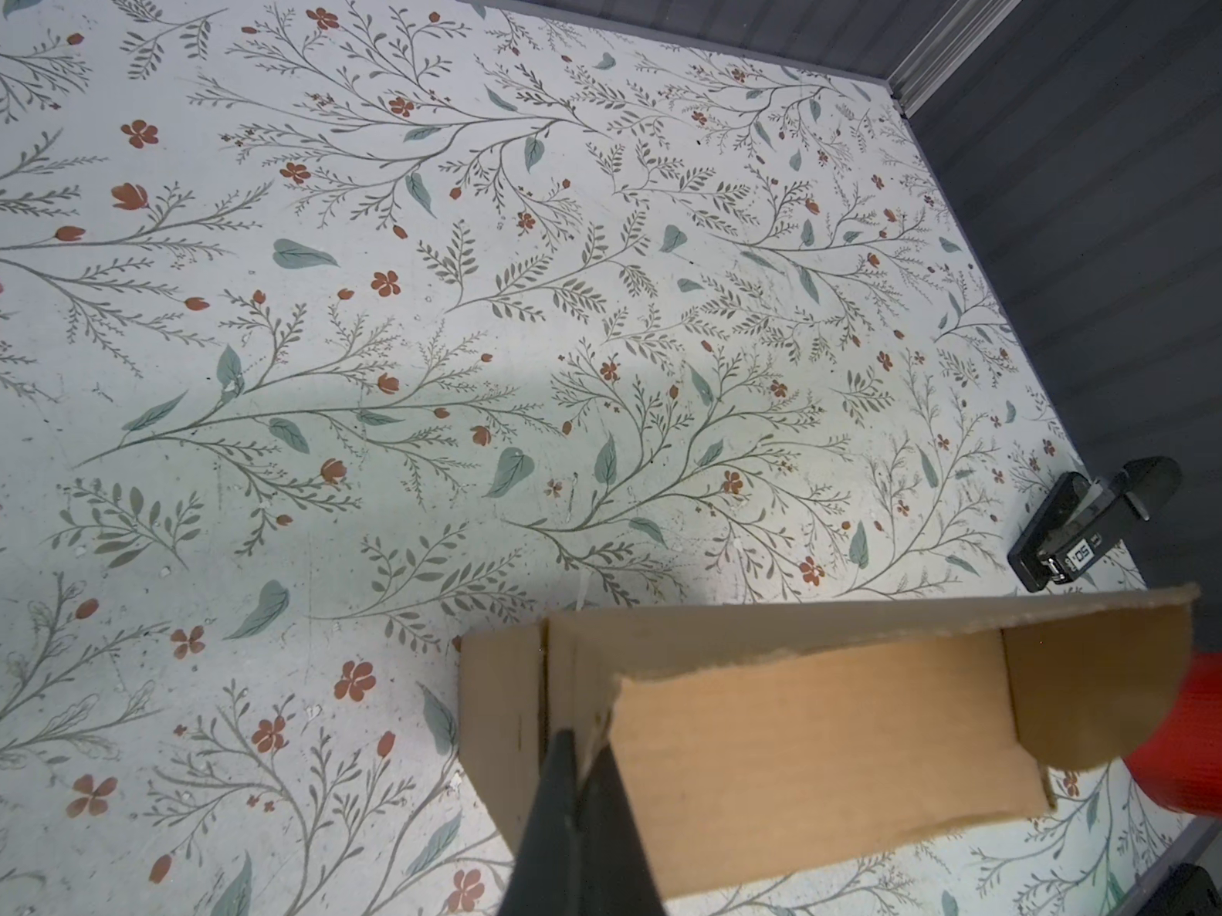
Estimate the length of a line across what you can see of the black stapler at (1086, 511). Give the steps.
Physical span ~ 14.8 cm
Edges: (1014, 571), (1154, 456)
Span in pixels = sqrt((1154 - 1014)**2 + (571 - 456)**2) = 181 px
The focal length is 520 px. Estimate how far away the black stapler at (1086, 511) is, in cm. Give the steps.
Distance = focal length * physical span / span in pixels = 520 * 14.8 / 181 = 42.5 cm
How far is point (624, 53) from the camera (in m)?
0.45
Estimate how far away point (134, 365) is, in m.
0.24
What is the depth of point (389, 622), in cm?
24.3
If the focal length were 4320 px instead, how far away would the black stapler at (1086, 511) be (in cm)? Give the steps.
Distance = focal length * physical span / span in pixels = 4320 * 14.8 / 181 = 353.2 cm
